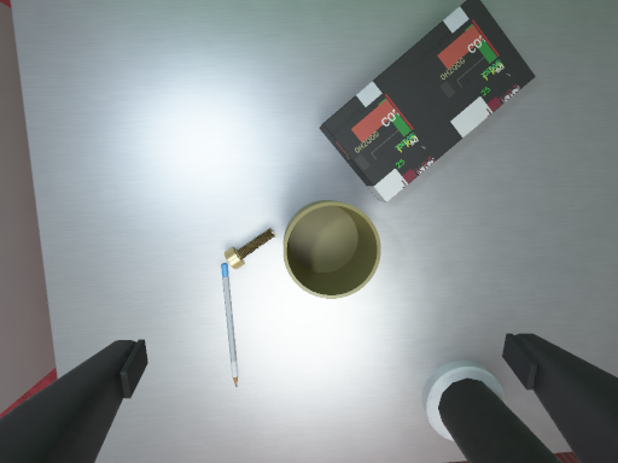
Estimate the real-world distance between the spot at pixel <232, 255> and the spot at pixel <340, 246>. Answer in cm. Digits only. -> 11.6
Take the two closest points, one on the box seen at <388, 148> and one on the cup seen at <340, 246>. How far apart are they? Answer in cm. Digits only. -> 2.9
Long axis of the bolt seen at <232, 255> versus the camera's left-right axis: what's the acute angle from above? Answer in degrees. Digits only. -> 34
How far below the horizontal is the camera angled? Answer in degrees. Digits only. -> 82
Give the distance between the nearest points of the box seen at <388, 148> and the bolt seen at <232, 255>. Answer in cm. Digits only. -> 10.7
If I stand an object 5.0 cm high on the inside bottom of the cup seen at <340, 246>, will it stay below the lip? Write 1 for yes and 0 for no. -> 1
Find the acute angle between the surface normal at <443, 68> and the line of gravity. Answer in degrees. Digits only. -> 0
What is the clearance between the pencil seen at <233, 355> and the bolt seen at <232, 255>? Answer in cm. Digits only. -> 0.5
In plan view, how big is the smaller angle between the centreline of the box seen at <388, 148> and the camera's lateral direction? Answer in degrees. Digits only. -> 40
